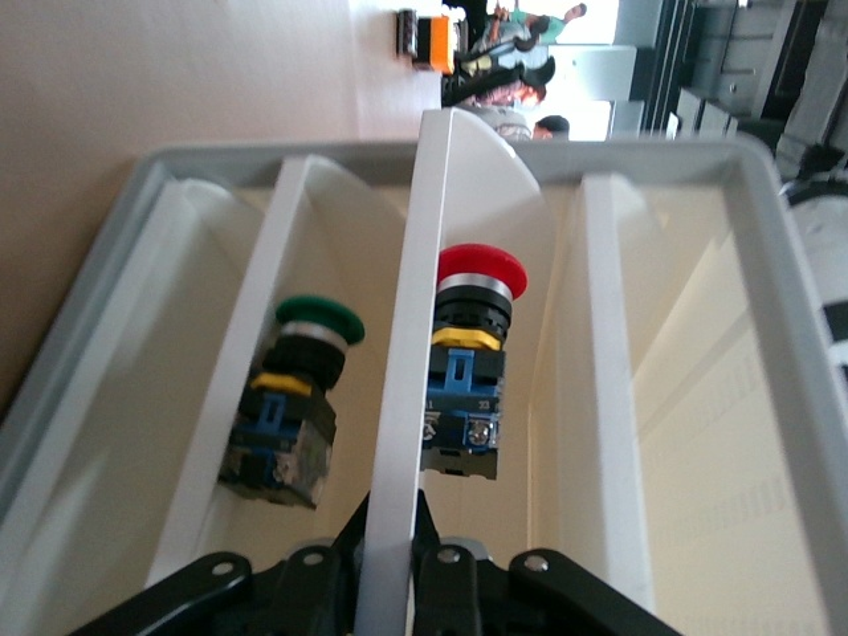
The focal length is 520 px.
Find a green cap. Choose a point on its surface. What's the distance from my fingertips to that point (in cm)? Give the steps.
Where the fingertips would meet: pixel (395, 517), depth ~ 16.4 cm
Green cap: pixel (321, 314), depth ~ 20.3 cm
Forward = object depth - fingertip depth = 20.3 - 16.4 = 3.9 cm
Right of the fingertips ~ -3.2 cm
Down from the fingertips ~ -6.6 cm
Total distance = sqrt(forward**2 + right**2 + down**2) = sqrt(3.9**2 + (-3.2)**2 + (-6.6)**2) = 8.3 cm
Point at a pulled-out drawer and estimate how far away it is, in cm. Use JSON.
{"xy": [158, 240], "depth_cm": 23.2}
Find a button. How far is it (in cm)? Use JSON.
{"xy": [465, 365], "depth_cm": 16.4}
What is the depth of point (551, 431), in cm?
26.5
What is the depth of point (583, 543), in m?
0.169
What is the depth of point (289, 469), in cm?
17.3
